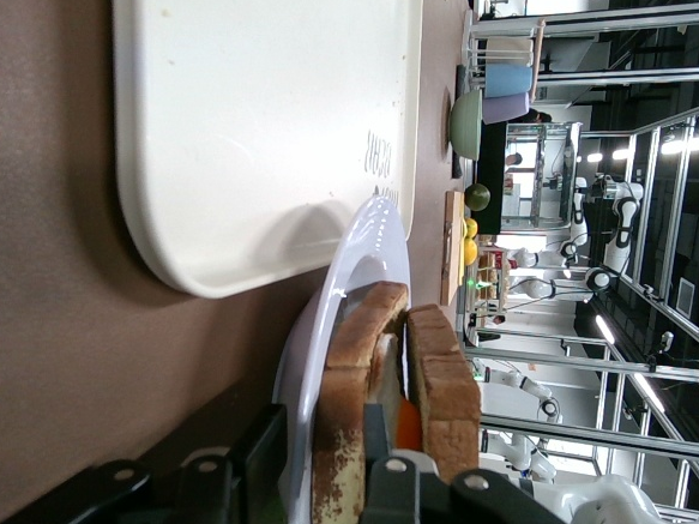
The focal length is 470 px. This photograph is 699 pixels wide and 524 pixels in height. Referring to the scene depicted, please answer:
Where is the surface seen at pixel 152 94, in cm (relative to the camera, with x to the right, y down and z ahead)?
(-5.1, -4.4, 12.2)

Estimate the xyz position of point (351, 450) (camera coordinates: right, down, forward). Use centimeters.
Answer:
(0.1, 7.1, 17.3)

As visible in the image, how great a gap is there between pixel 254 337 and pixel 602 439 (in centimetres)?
161.5

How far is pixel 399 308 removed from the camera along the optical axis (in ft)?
0.87

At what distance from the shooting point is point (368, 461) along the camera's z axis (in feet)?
0.41

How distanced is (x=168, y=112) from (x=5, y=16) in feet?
0.14

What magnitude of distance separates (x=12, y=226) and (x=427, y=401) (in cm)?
14.4

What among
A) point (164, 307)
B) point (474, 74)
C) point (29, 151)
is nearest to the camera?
point (29, 151)

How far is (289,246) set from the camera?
0.685 ft

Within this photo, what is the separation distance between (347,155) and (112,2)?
183 millimetres

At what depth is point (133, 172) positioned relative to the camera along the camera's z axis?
10.8cm

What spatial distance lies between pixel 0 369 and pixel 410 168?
405 mm

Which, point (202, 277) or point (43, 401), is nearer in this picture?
point (43, 401)

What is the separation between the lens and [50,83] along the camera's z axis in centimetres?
9.7

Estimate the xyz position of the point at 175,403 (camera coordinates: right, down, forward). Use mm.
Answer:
(-53, 43, 141)

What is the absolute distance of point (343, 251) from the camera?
0.18 m

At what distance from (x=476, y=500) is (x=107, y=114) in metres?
0.12

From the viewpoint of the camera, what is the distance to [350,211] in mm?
300

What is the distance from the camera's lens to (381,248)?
25.8 cm

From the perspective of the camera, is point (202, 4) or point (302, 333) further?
point (302, 333)

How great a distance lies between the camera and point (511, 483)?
0.11m

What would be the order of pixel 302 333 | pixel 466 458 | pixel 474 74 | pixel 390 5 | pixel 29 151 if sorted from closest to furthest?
pixel 29 151 → pixel 466 458 → pixel 302 333 → pixel 390 5 → pixel 474 74

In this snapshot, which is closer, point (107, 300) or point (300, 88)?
point (107, 300)
